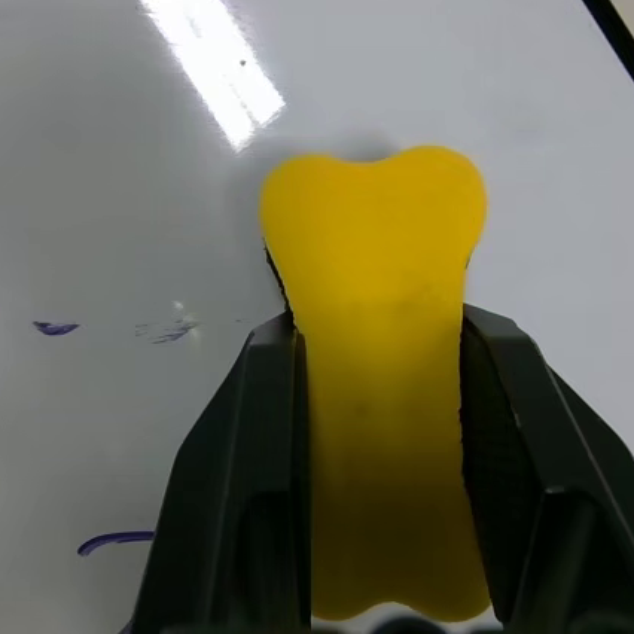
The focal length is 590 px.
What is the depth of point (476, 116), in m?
0.103
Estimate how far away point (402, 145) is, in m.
0.103
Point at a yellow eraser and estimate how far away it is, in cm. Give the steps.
Location: (371, 240)
Opposite edges: (373, 163), (376, 603)
Apparent size = √((376 − 373)² + (603 − 163)²) = 440 px
True size ≈ 6.3 cm
Depth = focal length × true size ÷ apparent size = 590 × 6.3 ÷ 440 = 8.4 cm
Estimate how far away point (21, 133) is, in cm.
9.5
